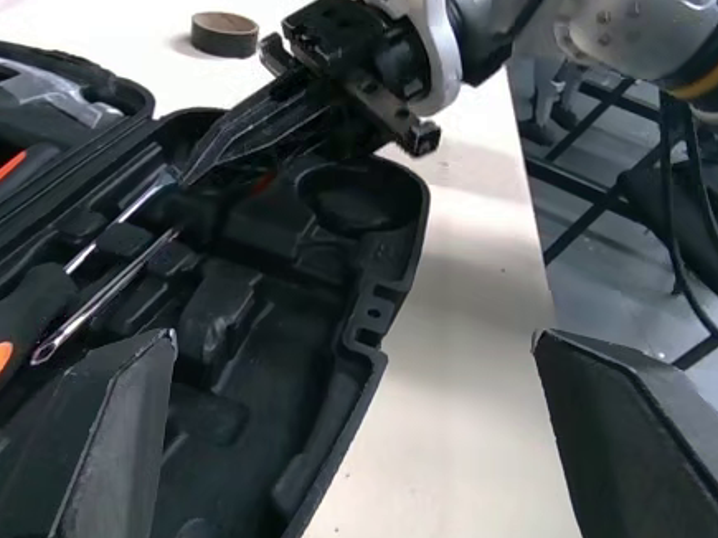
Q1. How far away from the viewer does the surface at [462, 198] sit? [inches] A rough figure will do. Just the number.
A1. 15

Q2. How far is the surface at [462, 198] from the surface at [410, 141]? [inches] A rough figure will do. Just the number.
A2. 4

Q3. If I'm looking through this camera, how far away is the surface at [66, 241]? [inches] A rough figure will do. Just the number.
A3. 9

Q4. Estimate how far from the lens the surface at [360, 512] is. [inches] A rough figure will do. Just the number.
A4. 8

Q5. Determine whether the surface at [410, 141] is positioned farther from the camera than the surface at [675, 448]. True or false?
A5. True.

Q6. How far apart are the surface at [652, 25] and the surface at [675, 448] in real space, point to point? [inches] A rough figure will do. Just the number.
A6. 10

